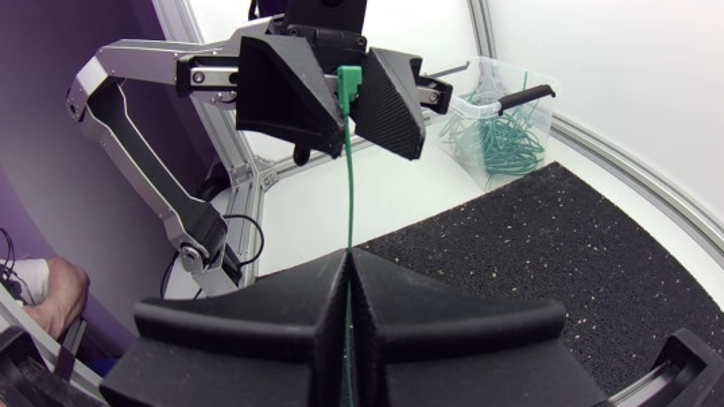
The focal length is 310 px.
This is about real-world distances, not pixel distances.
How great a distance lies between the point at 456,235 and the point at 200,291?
0.459m

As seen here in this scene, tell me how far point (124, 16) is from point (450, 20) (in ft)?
6.934

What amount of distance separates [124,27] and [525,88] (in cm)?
230.1

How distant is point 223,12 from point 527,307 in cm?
77.5

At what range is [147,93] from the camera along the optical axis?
1485 millimetres

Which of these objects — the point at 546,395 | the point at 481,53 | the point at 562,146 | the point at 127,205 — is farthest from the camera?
the point at 127,205

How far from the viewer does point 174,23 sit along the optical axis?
511 millimetres

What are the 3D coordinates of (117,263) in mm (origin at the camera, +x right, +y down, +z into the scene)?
(-1220, 339, 1166)

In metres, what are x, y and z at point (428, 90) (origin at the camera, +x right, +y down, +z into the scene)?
(0.042, -0.070, 0.179)

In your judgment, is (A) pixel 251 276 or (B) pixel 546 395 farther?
(A) pixel 251 276

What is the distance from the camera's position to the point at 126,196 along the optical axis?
4.268ft

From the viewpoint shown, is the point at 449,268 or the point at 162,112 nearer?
the point at 449,268

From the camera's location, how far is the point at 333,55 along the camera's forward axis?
6.16 inches

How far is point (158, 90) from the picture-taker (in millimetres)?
1603

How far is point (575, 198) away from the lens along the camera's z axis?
16.34 inches

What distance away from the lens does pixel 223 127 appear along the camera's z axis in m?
0.669

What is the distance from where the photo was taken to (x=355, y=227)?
0.551 metres
